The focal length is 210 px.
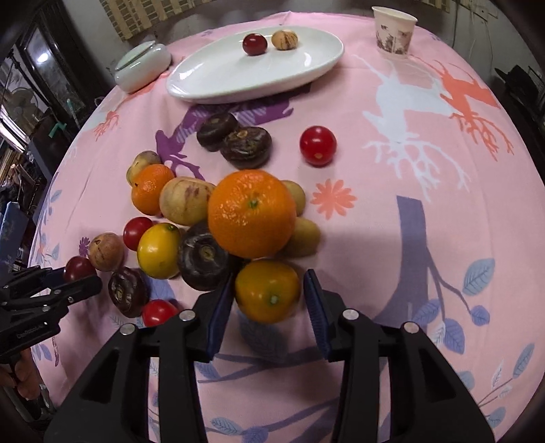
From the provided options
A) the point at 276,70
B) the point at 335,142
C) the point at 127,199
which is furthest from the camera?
the point at 276,70

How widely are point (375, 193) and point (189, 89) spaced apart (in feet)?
0.91

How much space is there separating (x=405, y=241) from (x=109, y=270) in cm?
25.0

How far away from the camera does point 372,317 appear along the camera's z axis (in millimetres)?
114

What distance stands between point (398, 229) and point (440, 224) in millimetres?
40

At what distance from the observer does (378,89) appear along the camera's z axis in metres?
0.18

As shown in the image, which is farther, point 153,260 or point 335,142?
point 335,142

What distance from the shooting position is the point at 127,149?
0.23 meters

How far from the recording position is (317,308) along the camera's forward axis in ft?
0.27

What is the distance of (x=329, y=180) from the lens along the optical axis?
0.15 metres

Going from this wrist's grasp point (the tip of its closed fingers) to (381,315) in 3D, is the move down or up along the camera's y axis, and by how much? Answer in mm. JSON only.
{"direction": "down", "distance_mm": 24}

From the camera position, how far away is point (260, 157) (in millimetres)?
160

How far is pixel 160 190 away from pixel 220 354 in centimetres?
13.2

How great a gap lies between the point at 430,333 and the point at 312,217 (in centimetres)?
12.4

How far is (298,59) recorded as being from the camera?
0.756ft

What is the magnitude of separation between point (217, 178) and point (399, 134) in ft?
0.57

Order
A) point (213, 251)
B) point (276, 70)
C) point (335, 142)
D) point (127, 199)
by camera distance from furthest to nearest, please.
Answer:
point (276, 70)
point (127, 199)
point (335, 142)
point (213, 251)

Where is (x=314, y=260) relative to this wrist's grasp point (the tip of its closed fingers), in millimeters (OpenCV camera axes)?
(28, -12, 6)

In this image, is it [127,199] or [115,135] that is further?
[115,135]

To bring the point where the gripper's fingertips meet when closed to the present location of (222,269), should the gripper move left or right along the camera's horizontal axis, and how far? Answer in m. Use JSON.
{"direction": "left", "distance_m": 0.030}

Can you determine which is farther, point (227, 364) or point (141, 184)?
point (141, 184)

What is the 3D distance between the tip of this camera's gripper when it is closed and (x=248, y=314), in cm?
3.3

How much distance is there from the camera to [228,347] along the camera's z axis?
123 mm

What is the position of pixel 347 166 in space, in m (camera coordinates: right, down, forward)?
(0.062, -0.046, 0.157)

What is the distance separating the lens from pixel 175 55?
33.3 centimetres

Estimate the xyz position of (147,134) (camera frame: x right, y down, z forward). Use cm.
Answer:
(-16.6, -12.0, 22.9)

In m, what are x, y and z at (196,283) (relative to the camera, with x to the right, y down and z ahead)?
(-0.047, 0.038, 0.124)
